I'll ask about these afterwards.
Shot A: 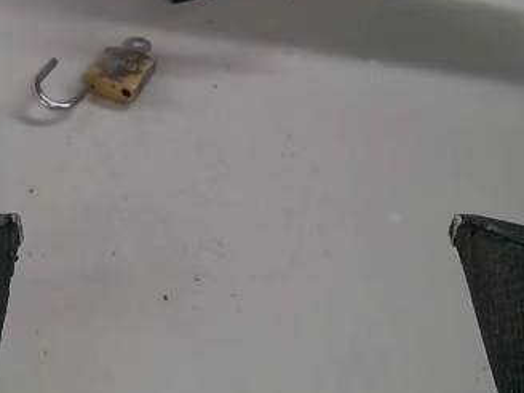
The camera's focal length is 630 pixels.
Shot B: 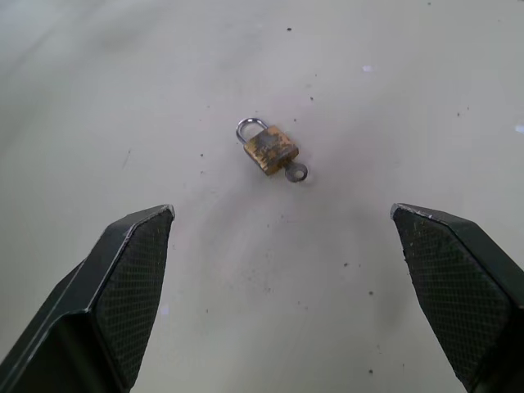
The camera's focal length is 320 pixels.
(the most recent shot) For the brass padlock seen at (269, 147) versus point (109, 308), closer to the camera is point (109, 308).
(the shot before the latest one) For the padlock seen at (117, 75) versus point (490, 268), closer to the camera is point (490, 268).
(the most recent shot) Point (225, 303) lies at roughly 150 mm from the camera.
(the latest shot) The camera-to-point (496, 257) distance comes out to 64 mm.
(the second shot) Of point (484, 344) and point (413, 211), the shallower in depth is point (484, 344).
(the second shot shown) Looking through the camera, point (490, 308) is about 60 mm away.
